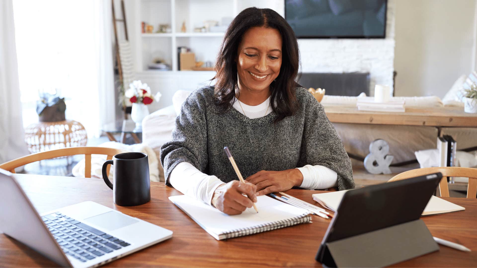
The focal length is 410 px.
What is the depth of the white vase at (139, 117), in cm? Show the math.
Opposite edges: (140, 103), (139, 132)
Physical size ≈ 25.2 cm
Apparent size = √((140 - 139)² + (132 - 103)²) = 29 px
Depth = focal length · physical size / apparent size = 410 · 25.2 / 29 = 356.3 cm
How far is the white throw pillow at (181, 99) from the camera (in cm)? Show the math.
Opposite edges: (190, 90), (176, 115)
Physical size ≈ 18.1 cm
Apparent size = √((190 - 176)² + (115 - 90)²) = 29 px
Depth = focal length · physical size / apparent size = 410 · 18.1 / 29 = 255.9 cm
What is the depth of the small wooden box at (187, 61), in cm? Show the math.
Opposite edges: (187, 52), (187, 70)
Physical size ≈ 26.0 cm
Apparent size = 70 - 52 = 18 px
Depth = focal length · physical size / apparent size = 410 · 26.0 / 18 = 592.2 cm
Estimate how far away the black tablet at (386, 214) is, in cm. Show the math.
Opposite edges: (316, 260), (441, 174)
Physical size ≈ 22.7 cm
Apparent size = √((441 - 316)² + (260 - 174)²) = 152 px
Depth = focal length · physical size / apparent size = 410 · 22.7 / 152 = 61.2 cm
